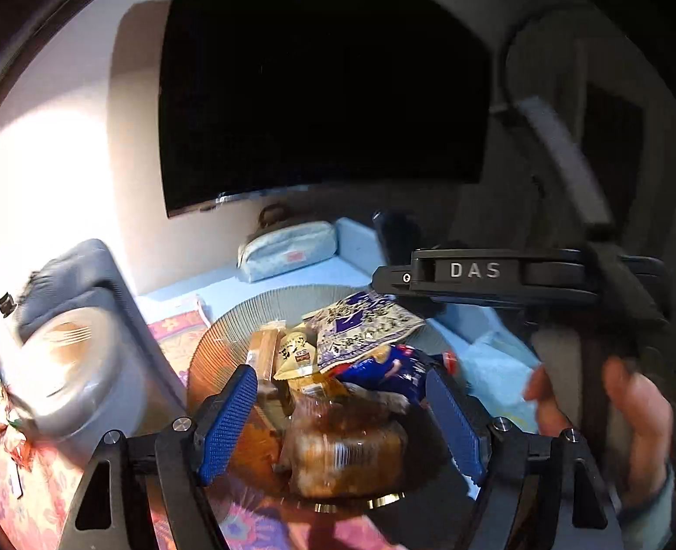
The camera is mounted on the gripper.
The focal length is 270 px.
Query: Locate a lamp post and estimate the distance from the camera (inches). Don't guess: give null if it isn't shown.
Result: null
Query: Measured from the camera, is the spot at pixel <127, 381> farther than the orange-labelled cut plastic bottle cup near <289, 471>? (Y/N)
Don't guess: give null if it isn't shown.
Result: null
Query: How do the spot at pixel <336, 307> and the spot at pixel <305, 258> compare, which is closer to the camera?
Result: the spot at pixel <336, 307>
